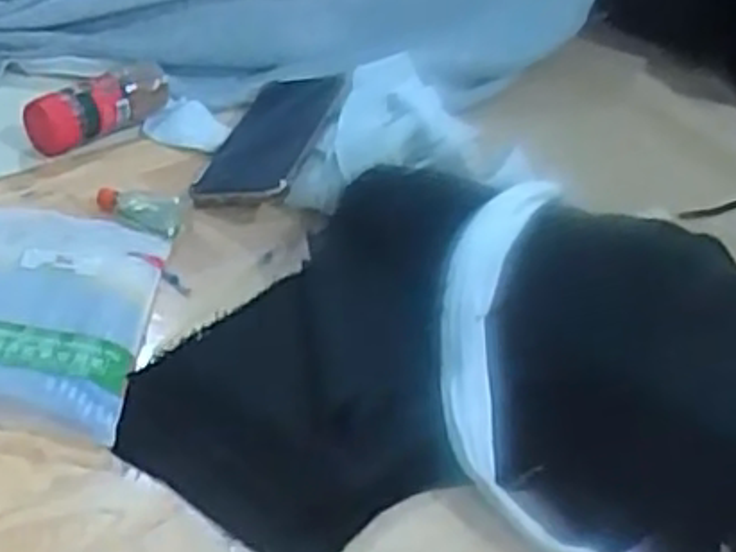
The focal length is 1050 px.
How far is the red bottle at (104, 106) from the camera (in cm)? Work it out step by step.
Opposite edges: (25, 134), (168, 86)
Actual span across the view ≈ 11.1 cm
Apparent span = √((168 − 25)² + (134 − 86)²) = 151 px
Depth = focal length × actual span ÷ apparent span = 1050 × 11.1 ÷ 151 = 77.2 cm
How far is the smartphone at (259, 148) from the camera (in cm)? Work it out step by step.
Opposite edges: (195, 204), (347, 77)
Actual span across the view ≈ 13.9 cm
Apparent span = √((347 − 195)² + (204 − 77)²) = 198 px
Depth = focal length × actual span ÷ apparent span = 1050 × 13.9 ÷ 198 = 73.7 cm
